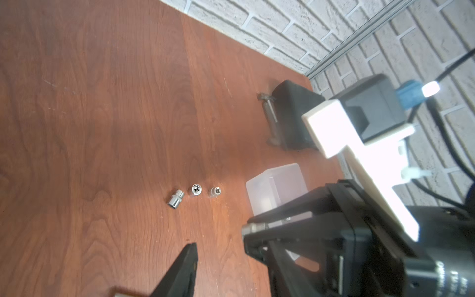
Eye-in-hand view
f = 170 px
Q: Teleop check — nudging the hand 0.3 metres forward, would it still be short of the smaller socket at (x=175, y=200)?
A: no
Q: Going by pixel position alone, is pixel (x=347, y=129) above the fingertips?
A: Yes.
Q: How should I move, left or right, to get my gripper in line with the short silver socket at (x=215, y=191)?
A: Left, no doubt.
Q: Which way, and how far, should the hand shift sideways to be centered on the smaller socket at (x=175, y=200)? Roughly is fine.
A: Estimate: 9 centimetres left.
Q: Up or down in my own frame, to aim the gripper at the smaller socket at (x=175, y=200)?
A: It's down in the gripper's frame.
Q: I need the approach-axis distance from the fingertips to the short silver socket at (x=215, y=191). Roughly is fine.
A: I'd say 16 centimetres.
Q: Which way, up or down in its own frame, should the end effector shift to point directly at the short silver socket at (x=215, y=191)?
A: You'd move down.
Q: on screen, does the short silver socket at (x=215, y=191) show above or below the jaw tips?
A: The short silver socket at (x=215, y=191) appears above the jaw tips in the picture.
